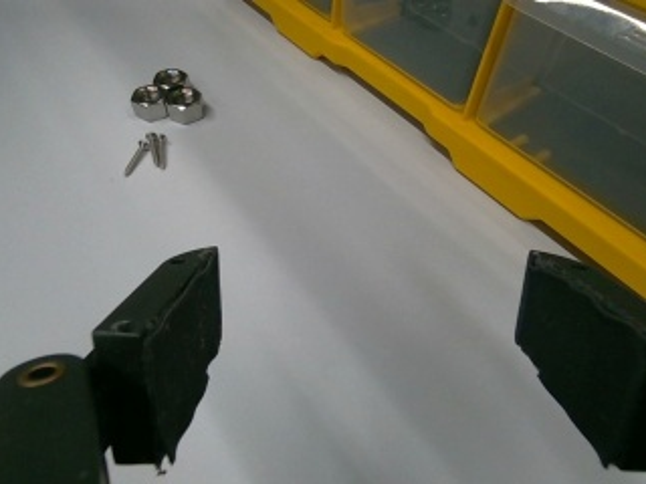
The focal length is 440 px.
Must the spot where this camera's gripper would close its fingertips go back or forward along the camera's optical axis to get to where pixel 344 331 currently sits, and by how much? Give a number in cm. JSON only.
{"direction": "forward", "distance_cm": 7.8}

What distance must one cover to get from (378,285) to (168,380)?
0.144 meters

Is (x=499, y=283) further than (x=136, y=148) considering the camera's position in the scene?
No

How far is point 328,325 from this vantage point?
0.192 m

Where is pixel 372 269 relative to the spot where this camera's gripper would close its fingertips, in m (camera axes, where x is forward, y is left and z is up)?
(0.098, -0.014, -0.006)

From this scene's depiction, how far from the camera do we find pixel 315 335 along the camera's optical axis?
0.620ft

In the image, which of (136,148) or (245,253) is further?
(136,148)

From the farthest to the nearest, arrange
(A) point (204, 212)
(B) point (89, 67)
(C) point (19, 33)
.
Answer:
(C) point (19, 33) → (B) point (89, 67) → (A) point (204, 212)

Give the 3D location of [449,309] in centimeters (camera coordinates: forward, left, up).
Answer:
(19.8, -5.7, -3.1)

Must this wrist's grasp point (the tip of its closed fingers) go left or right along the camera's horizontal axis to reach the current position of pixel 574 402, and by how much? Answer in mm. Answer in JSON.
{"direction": "right", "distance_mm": 37}

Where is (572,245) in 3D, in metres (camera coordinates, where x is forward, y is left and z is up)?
(0.225, -0.129, -0.002)

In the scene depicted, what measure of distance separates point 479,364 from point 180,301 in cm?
14.6

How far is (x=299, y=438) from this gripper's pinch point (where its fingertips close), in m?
0.086

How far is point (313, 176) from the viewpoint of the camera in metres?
0.248

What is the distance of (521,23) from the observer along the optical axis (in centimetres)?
19.8

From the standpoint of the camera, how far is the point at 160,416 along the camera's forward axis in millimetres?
66

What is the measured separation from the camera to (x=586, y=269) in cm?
8.8

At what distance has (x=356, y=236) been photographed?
0.730 ft

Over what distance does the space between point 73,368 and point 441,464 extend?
0.139m

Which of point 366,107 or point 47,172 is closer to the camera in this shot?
point 47,172

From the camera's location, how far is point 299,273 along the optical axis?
208 millimetres

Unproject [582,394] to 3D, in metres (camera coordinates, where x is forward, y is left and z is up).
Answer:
(0.079, -0.047, -0.028)

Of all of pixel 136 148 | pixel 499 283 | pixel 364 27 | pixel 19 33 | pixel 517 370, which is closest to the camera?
pixel 517 370

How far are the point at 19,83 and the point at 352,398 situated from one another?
0.301m

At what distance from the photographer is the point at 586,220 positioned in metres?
0.207

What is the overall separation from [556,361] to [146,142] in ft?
0.795

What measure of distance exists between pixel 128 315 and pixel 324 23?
293mm
